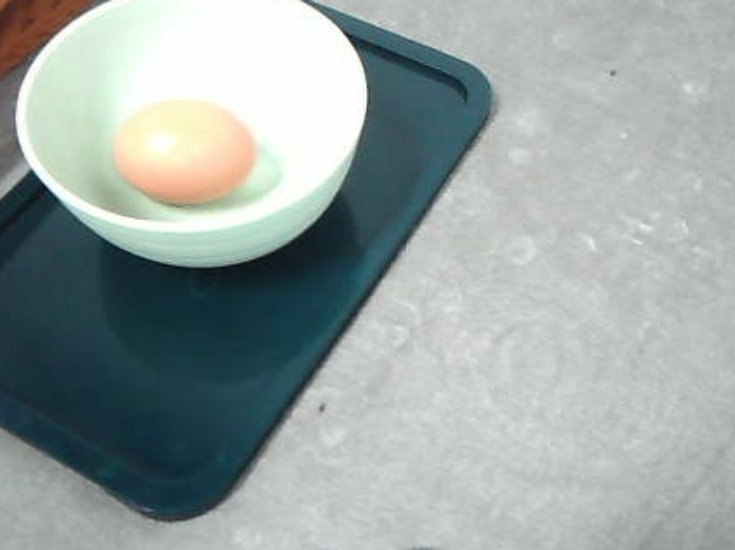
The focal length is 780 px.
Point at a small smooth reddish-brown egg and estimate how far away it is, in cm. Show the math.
Pixel: (185, 151)
Opposite edges: (112, 157), (254, 147)
Span in the image = √((254 - 112)² + (157 - 147)²) = 142 px
True span ≈ 5.8 cm
Depth = focal length · true span / span in the image = 780 · 5.8 / 142 = 31.9 cm
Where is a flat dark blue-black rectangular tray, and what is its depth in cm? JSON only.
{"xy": [185, 367], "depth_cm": 31.6}
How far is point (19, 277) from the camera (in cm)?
33.5
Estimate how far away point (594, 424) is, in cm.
31.2
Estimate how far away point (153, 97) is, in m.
0.348
